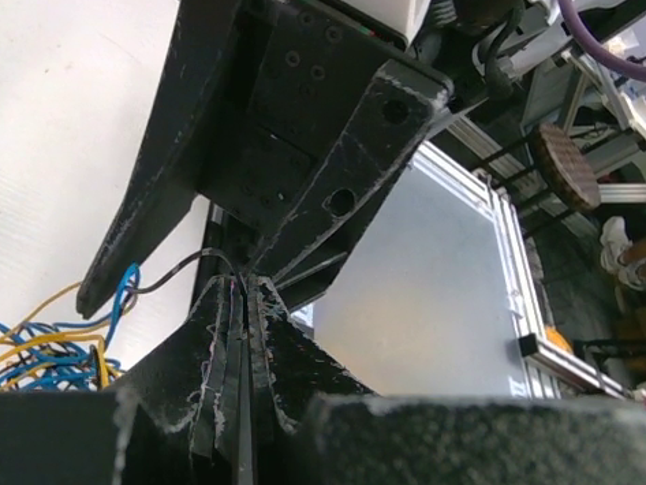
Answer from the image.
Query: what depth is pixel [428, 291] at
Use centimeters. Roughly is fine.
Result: 75 centimeters
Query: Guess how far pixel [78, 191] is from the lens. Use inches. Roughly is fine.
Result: 18 inches
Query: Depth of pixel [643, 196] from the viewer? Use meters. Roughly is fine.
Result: 3.13 meters
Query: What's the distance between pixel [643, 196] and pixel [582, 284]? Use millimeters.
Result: 528 millimeters
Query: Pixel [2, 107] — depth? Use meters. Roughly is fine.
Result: 0.44 meters
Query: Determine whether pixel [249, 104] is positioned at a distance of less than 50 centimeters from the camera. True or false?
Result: true
